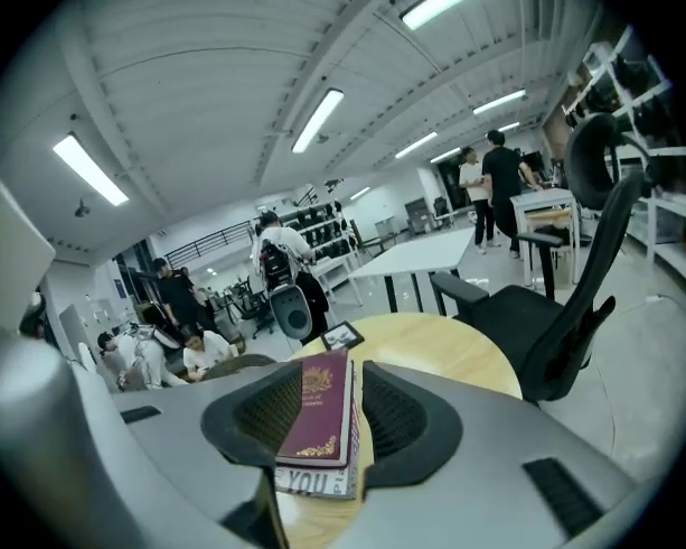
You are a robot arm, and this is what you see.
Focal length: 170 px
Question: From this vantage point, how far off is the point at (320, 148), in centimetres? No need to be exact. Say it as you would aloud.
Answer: two hundred ninety-eight centimetres

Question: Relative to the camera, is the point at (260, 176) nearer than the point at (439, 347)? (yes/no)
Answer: no

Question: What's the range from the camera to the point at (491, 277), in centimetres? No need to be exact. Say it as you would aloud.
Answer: one hundred seventy-two centimetres

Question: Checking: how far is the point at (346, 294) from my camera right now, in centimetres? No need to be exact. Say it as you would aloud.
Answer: three hundred thirteen centimetres

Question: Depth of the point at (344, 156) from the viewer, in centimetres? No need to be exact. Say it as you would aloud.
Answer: three hundred fifty centimetres

